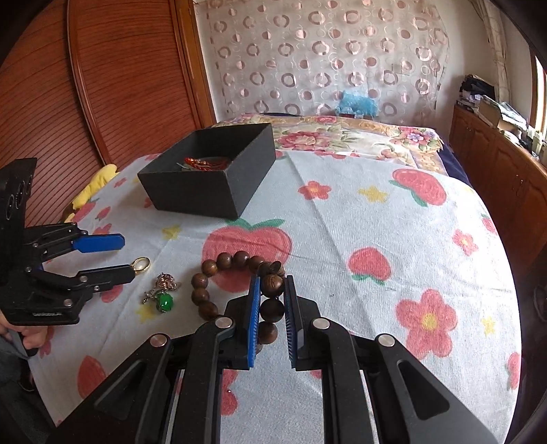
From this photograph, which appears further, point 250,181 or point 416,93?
point 416,93

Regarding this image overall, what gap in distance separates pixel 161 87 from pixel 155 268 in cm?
118.6

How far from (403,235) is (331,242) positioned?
0.070m

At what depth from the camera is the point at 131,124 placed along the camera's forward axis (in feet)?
2.571

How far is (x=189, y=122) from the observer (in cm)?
117.5

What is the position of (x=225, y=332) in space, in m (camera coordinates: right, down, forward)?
(-0.018, 0.042, 0.071)

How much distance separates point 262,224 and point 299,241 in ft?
0.133

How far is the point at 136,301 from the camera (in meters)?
0.148

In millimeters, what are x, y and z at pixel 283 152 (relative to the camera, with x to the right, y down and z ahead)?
(15, -104, 306)

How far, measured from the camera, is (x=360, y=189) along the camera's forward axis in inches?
8.66

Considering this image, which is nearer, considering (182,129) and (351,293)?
(351,293)

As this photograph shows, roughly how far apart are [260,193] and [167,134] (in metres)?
1.096

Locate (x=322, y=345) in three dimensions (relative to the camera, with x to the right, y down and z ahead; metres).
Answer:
(0.019, 0.047, 0.069)

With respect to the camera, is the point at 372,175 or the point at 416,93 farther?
the point at 416,93

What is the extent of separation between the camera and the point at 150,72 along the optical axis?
0.773m

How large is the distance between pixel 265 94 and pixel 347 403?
88.40 inches

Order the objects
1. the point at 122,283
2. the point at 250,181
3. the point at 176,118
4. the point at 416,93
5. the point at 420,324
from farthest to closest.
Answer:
the point at 416,93 → the point at 176,118 → the point at 250,181 → the point at 122,283 → the point at 420,324

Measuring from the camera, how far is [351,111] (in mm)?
1615

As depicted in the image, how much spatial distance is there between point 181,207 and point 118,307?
0.128 meters

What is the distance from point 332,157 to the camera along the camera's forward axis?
0.281 m

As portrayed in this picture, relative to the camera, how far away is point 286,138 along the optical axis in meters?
1.068

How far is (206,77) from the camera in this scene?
182.5 cm

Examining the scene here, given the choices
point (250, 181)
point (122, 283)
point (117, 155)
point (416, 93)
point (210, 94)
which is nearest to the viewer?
point (122, 283)
